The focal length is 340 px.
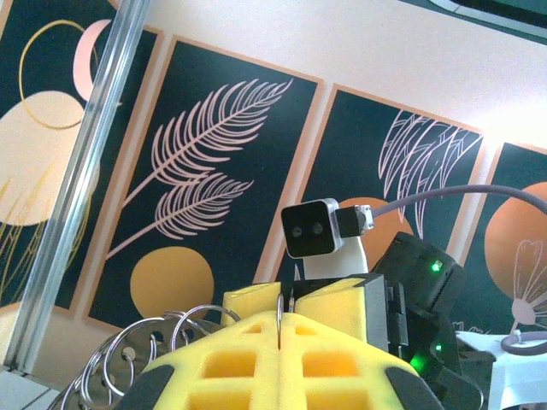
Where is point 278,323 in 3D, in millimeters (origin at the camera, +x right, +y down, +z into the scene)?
(2, 28, 83)

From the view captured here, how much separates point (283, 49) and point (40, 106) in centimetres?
45.6

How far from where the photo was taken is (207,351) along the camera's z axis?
70mm

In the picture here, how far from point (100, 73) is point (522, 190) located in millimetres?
876

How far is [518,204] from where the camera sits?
0.669m

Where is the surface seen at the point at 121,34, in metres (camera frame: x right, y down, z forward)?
(-0.302, -0.347, 0.673)

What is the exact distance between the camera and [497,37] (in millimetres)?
665

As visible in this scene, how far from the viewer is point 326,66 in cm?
68.3

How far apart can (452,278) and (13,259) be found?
27.90 inches

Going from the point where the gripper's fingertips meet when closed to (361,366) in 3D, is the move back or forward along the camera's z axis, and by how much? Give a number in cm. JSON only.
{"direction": "back", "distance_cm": 2.9}

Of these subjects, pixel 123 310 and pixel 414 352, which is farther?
pixel 123 310

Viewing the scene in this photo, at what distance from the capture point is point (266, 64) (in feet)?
2.259

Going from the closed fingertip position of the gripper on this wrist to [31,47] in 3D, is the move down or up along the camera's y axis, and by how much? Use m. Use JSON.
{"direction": "up", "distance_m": 0.276}

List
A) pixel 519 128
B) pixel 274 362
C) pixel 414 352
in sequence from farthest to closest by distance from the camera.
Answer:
pixel 519 128 > pixel 414 352 > pixel 274 362

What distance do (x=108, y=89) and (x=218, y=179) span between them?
0.939 feet

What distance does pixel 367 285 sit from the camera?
172 millimetres

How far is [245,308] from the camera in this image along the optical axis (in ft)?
0.675

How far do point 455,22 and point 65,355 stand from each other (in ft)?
3.465

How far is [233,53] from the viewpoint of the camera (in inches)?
27.22

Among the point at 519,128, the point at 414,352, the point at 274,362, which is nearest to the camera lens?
the point at 274,362

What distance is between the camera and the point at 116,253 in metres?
0.705

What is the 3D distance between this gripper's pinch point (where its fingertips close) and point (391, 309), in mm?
149

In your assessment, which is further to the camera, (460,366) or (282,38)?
(282,38)

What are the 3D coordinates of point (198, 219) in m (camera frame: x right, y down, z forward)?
(-0.151, 0.027, 0.698)

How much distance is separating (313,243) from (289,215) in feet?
0.097

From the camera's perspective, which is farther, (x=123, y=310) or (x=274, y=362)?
(x=123, y=310)

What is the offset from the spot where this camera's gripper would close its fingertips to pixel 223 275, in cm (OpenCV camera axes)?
(-10.1, 10.7, 60.3)
